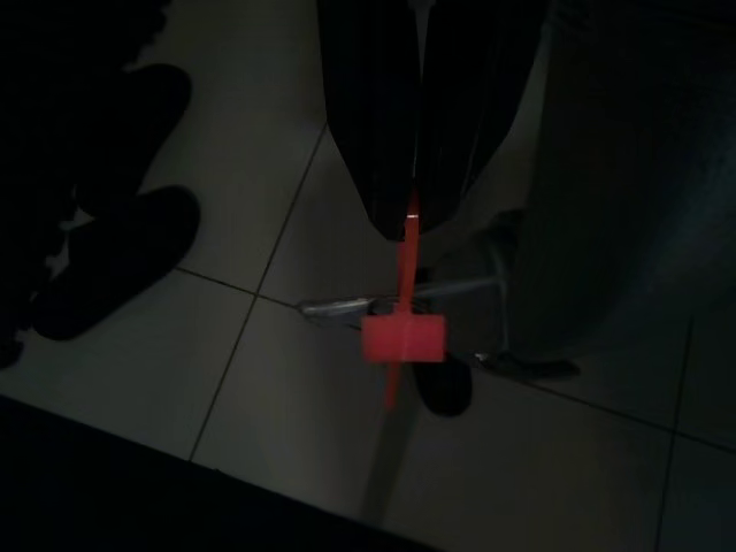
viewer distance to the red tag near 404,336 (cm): 13
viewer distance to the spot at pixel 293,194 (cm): 71
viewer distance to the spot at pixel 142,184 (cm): 73
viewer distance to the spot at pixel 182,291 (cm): 68
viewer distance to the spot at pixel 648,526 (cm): 60
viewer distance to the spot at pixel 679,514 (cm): 60
